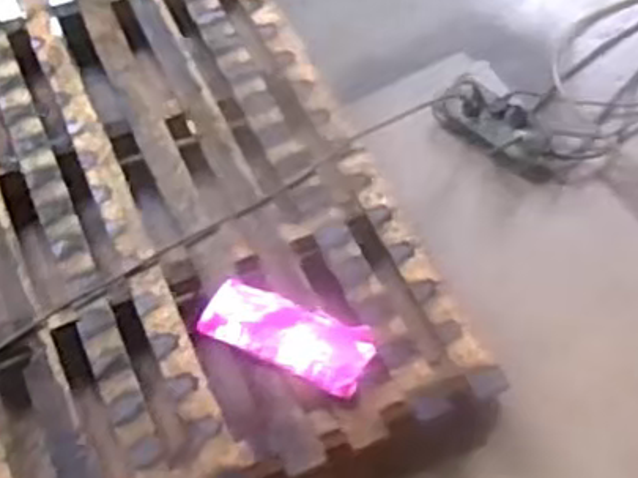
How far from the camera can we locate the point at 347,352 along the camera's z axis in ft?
5.244

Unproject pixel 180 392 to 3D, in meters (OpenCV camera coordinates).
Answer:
(-0.217, 0.239, 1.594)

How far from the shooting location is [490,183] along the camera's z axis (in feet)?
6.059

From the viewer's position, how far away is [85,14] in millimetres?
2122

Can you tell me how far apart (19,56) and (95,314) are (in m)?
0.670

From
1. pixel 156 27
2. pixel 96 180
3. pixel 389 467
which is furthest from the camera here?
pixel 156 27

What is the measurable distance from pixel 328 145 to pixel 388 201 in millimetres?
145

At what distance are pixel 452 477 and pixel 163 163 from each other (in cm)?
77.9

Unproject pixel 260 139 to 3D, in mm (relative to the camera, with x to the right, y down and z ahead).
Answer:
(-107, -183, 1895)

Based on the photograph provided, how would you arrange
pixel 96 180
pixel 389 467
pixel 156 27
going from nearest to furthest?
pixel 389 467 → pixel 96 180 → pixel 156 27

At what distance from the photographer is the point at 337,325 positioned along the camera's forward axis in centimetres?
162.0

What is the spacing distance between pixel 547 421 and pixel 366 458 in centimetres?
29.1

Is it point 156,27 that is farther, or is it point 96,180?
point 156,27

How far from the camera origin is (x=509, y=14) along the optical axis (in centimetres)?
219.4

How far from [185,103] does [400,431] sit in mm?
780

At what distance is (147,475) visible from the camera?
4.917 feet

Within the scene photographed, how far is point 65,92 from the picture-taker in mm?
1997

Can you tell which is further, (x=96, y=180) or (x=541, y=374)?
(x=96, y=180)

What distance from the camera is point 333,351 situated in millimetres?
1599

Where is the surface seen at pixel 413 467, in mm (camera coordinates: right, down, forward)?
(146, 354, 1570)

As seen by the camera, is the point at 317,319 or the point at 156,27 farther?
the point at 156,27

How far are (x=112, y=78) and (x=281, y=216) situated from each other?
1.649ft

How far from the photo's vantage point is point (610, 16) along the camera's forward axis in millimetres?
2169
